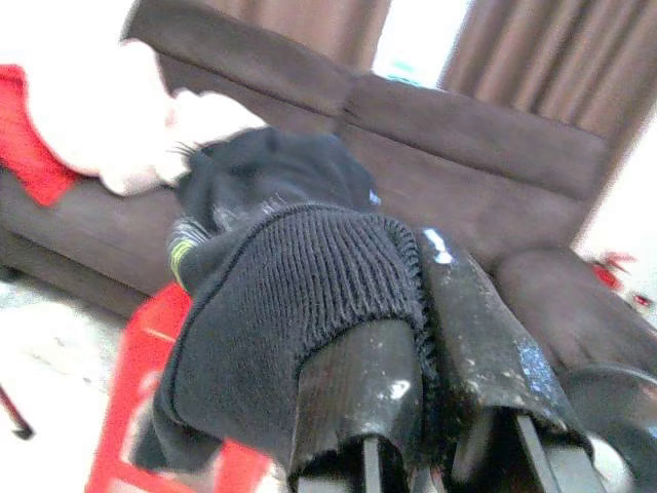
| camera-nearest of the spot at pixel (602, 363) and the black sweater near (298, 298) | the black sweater near (298, 298) |
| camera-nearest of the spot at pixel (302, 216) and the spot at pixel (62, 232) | the spot at pixel (302, 216) |
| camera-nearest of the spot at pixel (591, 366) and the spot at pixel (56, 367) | the spot at pixel (591, 366) |
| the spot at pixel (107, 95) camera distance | 1.02 meters |
